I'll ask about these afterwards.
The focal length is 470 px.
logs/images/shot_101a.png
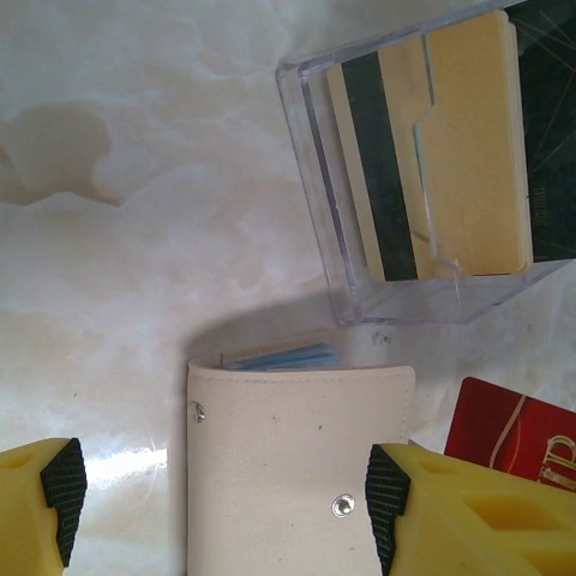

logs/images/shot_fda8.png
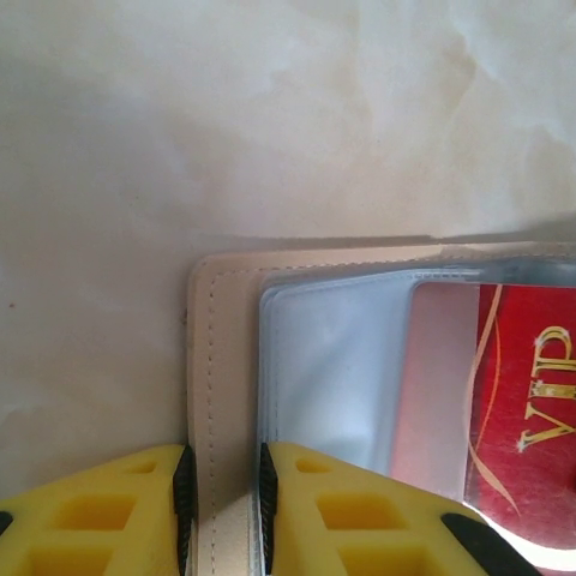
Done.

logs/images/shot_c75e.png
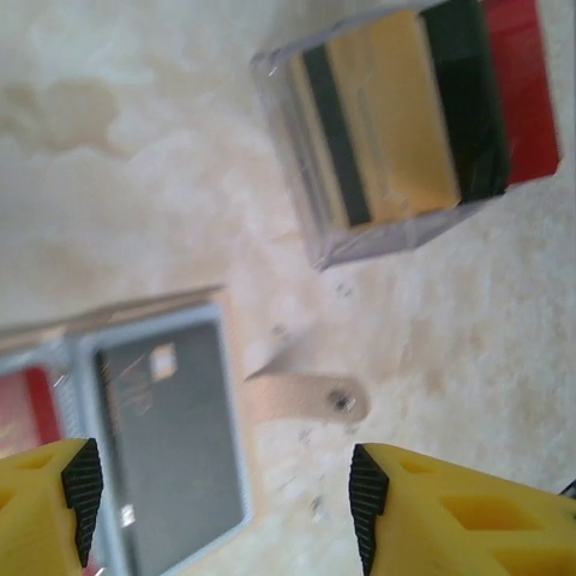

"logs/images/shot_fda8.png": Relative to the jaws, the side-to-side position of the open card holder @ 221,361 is 0.1 centimetres left.
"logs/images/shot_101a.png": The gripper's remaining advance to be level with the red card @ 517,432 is 5.0 centimetres.
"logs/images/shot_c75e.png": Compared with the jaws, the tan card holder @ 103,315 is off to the left.
